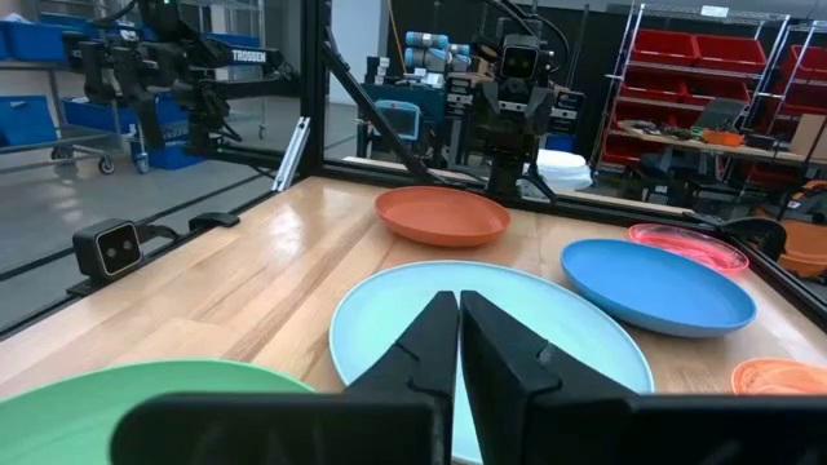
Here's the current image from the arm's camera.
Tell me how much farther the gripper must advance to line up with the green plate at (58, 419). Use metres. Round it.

In the pointing direction, the distance still to close between the jaws and the green plate at (58, 419) is 0.08 metres.

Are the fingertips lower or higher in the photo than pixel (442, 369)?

The fingertips are higher in the photo.

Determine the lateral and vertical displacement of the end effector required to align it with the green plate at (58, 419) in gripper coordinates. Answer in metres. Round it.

To line the gripper up with the green plate at (58, 419) in its own frame, it should move 0.21 metres to the left and 0.12 metres down.

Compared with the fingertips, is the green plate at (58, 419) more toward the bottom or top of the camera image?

The green plate at (58, 419) is closer to the bottom edge than the fingertips.

